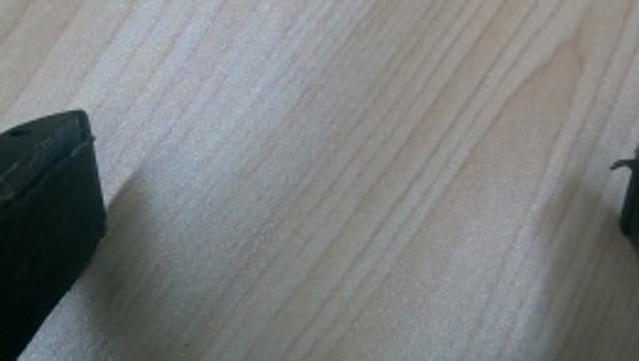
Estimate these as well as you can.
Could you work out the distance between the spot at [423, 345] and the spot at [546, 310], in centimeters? I get 2.3 cm.
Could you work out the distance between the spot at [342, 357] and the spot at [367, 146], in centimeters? I get 3.8 cm.
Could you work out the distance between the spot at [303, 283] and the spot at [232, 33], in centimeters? I get 5.4 cm.
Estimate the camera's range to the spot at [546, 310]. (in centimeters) Its depth is about 9.5 cm.
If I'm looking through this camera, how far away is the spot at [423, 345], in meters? It's about 0.093 m away.
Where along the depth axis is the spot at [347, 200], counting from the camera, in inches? That's 4.0 in.
